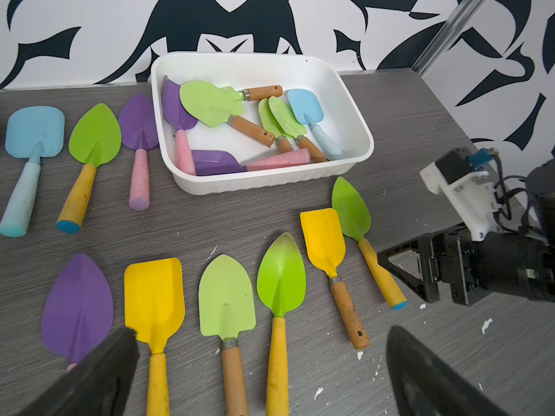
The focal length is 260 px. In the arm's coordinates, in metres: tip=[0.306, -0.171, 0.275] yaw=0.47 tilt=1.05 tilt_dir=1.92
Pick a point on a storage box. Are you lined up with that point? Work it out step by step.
Storage box: pixel (262, 181)
Spot straight below the gripper: (210, 364)
Gap right in the image ≈ 0.055 m
Gap up in the image ≈ 0.222 m
Image right, in the arm's axes = (cos(yaw), sin(yaw)) = (cos(0.47), sin(0.47)) = (0.892, 0.453)
Image up, in the arm's axes = (-sin(yaw), cos(yaw)) = (-0.453, 0.892)
Move = gap right * image right + gap up * image up = 0.055 * (0.892, 0.453) + 0.222 * (-0.453, 0.892) = (-0.052, 0.223) m
Goal = tip + move = (0.306, -0.171) + (-0.052, 0.223) = (0.254, 0.052) m
Length of the move = sqrt((-0.052)^2 + 0.223^2) = 0.229 m
Lined up (within 0.02 m)? 0.229 >= 0.02, so no
